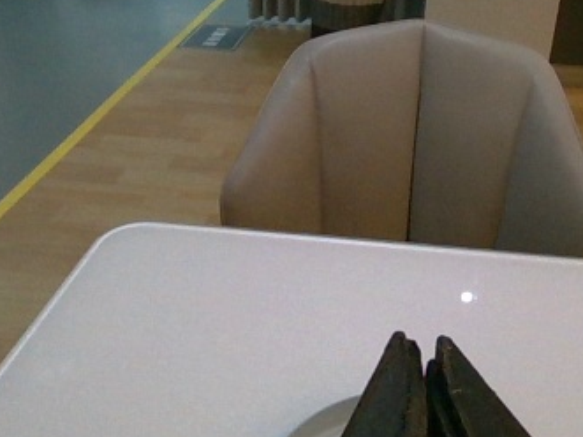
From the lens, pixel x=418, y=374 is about 3.4in away.
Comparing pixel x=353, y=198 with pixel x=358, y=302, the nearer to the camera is pixel x=358, y=302.
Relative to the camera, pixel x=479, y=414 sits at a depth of 3.1in.
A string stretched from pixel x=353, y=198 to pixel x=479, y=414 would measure 34.8in.
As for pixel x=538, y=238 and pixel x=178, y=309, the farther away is pixel x=538, y=238.
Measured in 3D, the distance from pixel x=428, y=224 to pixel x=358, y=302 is 11.3in.
